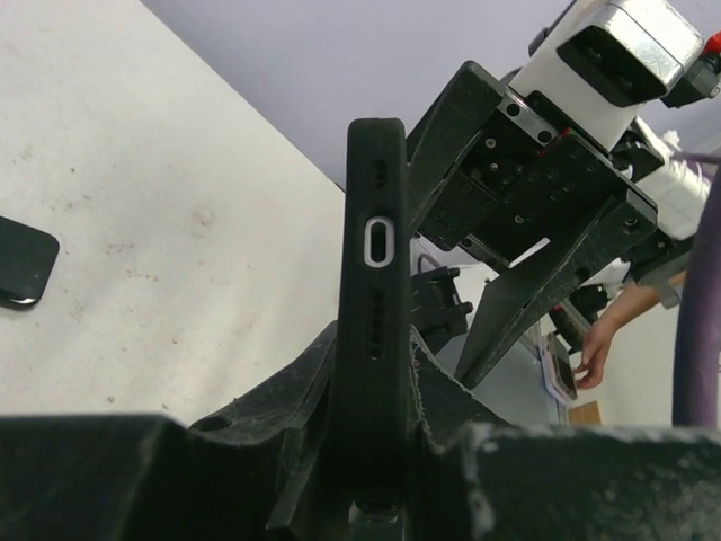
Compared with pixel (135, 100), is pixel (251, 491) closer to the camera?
yes
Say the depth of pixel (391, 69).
~713 mm
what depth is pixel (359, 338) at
~79 mm
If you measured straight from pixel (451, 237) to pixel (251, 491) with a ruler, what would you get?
~243 mm
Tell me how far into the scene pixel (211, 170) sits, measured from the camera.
~599 mm
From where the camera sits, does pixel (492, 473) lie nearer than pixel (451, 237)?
yes
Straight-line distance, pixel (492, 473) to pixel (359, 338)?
~48 mm
